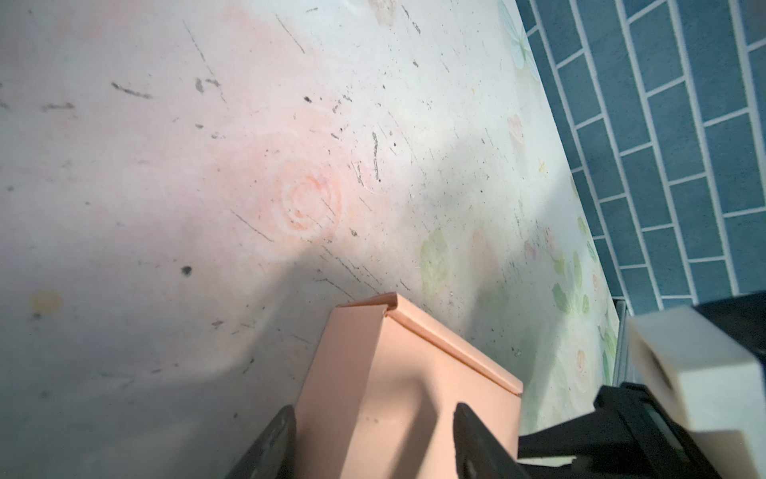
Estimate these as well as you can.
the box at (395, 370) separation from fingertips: 2 cm
